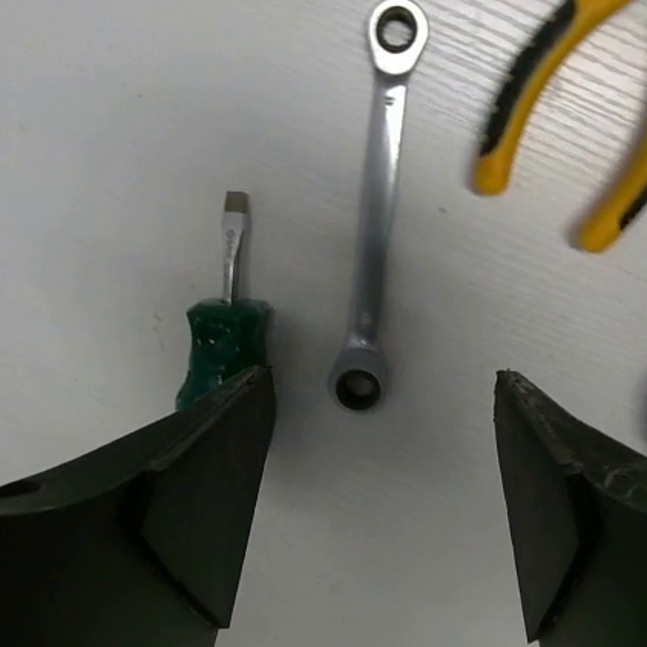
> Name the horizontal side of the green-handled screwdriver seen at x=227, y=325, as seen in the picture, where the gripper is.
Right
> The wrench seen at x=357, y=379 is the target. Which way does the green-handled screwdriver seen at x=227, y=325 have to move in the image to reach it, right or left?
Right
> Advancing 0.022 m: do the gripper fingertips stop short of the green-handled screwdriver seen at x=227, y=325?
Yes
